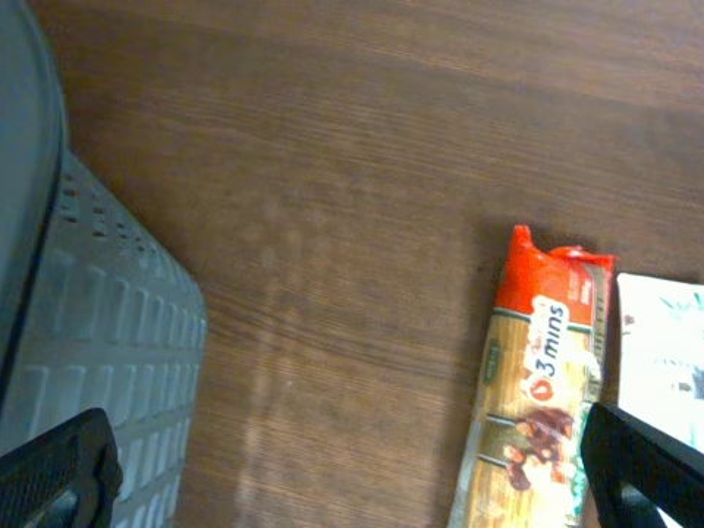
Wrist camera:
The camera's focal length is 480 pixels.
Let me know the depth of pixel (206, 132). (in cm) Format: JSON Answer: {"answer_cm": 42.3}
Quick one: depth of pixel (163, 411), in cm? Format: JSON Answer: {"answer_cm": 27.5}
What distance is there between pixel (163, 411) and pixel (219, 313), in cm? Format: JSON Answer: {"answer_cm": 11.9}
